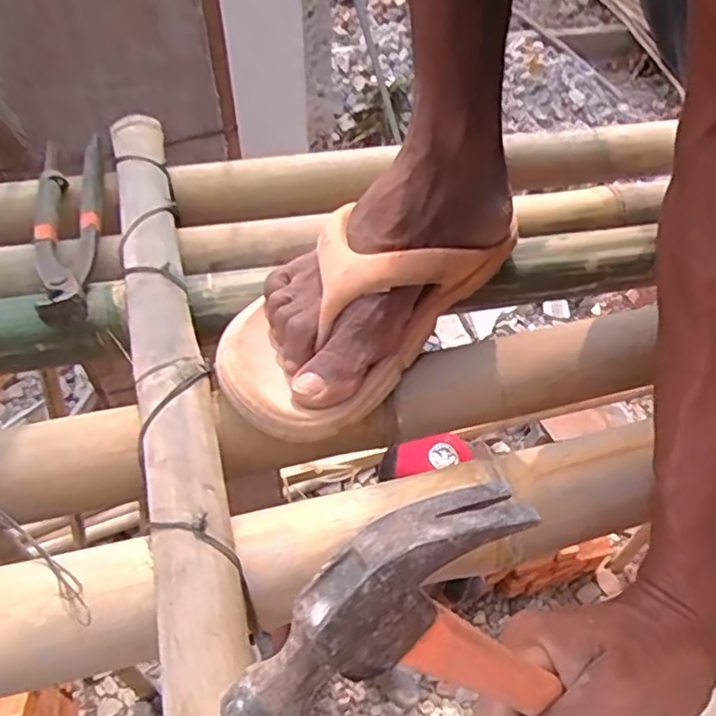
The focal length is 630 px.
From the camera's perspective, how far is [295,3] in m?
2.605

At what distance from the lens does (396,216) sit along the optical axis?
1.214 ft

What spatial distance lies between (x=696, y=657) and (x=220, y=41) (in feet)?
3.020

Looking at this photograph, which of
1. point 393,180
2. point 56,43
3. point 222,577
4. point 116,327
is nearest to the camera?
point 222,577

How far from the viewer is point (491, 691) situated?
10.31 inches

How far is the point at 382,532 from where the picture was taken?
7.61 inches

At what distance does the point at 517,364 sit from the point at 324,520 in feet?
0.554

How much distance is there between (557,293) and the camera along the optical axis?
0.498 m

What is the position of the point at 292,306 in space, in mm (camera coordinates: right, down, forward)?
(-38, -29, 369)

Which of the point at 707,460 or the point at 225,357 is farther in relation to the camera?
the point at 225,357

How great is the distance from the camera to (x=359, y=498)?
1.084 ft

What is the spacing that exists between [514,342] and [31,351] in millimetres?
318

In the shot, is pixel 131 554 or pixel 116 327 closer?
pixel 131 554

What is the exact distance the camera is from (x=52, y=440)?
0.348 metres

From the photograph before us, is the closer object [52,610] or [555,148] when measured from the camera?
[52,610]

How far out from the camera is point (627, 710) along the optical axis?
0.239 metres

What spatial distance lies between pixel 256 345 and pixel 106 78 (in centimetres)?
59.2

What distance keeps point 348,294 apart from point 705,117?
0.190 meters

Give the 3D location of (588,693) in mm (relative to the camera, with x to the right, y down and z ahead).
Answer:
(94, 137, 245)

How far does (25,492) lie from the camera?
34.0 centimetres

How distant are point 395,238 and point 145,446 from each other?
0.180 m

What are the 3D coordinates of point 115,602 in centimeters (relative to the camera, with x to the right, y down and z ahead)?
(-11.1, 11.3, 28.8)

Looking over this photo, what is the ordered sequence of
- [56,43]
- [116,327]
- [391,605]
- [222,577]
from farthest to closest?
[56,43], [116,327], [222,577], [391,605]
